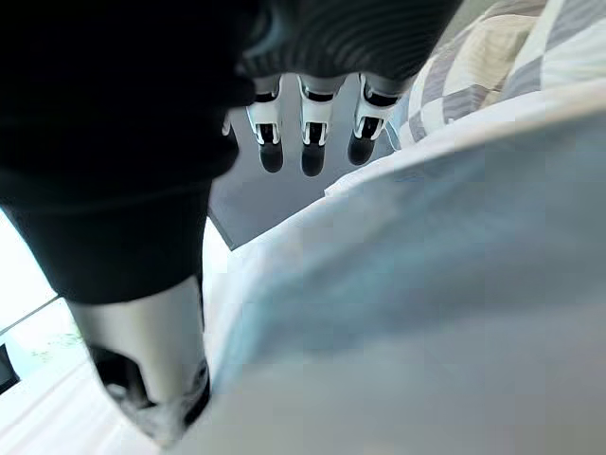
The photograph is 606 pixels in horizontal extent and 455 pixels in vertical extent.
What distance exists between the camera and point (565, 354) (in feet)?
0.22

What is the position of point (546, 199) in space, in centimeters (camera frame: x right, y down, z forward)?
(9.5, -1.5, 10.7)

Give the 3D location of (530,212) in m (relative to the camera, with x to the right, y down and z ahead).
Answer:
(0.087, -0.010, 0.106)

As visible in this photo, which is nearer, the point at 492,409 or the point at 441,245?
the point at 492,409

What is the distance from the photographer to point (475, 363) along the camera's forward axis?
7.3 cm

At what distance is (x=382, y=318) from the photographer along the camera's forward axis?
0.312ft

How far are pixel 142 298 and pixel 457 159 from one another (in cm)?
15.7

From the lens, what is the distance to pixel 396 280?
0.11 m

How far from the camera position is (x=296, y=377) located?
88mm

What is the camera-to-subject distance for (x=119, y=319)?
0.201ft

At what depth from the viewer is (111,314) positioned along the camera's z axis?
0.198 feet

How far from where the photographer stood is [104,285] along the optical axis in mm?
55

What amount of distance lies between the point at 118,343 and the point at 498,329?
96 millimetres

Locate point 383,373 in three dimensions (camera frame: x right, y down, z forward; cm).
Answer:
(2.4, 3.7, 8.0)

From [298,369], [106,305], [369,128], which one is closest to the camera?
[106,305]

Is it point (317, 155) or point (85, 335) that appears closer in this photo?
point (85, 335)

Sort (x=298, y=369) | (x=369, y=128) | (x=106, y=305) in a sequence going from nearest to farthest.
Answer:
(x=106, y=305)
(x=298, y=369)
(x=369, y=128)

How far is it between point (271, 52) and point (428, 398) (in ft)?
0.29

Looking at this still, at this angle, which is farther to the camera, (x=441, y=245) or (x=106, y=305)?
(x=441, y=245)

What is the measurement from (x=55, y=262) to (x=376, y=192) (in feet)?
0.46

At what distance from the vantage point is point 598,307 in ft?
0.24

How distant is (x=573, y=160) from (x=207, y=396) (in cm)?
16.4

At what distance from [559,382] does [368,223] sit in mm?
91
